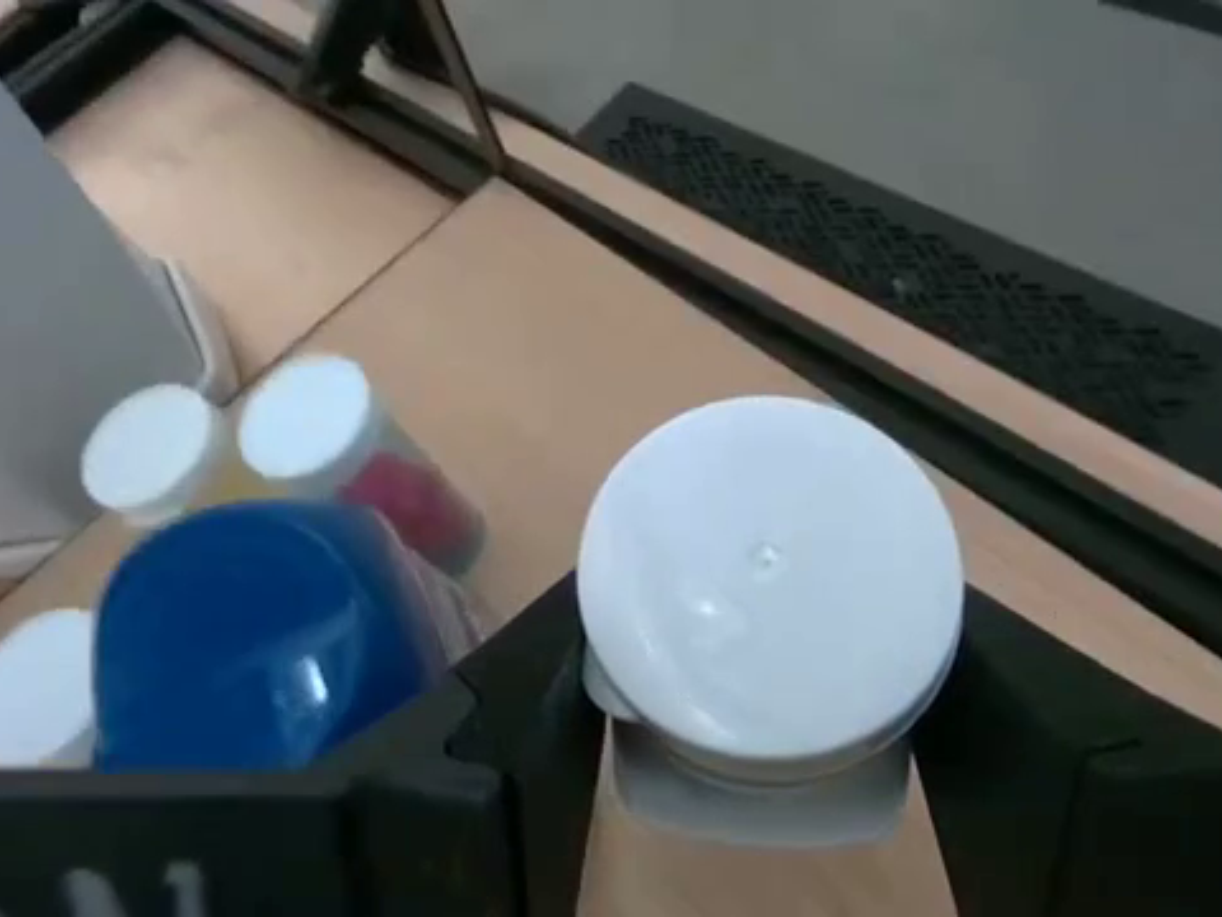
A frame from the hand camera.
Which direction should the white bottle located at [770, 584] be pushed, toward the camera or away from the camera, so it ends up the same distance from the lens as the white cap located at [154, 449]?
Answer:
away from the camera
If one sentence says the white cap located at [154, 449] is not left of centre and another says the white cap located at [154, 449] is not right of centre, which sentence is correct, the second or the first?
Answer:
the second
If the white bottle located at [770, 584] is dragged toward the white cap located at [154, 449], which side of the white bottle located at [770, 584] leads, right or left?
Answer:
left
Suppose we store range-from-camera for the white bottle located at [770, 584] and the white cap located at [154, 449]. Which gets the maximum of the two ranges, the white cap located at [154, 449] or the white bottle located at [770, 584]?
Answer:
the white cap
